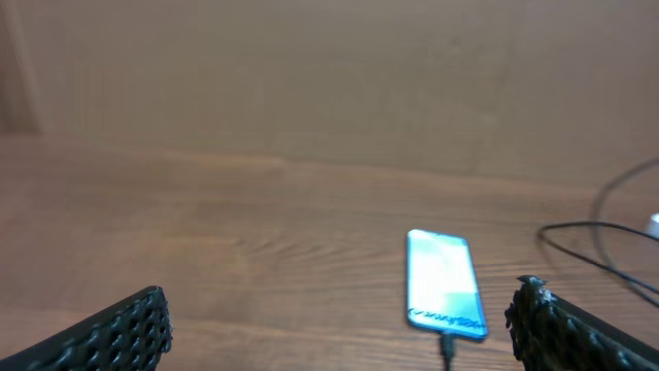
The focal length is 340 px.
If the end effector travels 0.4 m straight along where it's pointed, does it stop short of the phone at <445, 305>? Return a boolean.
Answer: False
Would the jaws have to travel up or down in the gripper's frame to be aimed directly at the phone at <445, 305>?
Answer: Down
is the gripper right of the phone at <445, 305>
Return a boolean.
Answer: False
